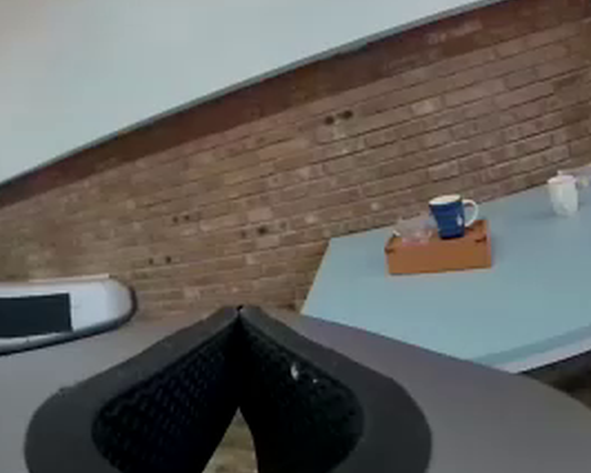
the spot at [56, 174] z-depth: 160.9 centimeters.
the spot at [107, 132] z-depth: 129.3 centimeters.
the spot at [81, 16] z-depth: 115.2 centimeters.
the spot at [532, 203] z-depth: 97.9 centimeters.
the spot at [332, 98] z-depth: 117.2 centimeters.
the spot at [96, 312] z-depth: 15.9 centimeters.
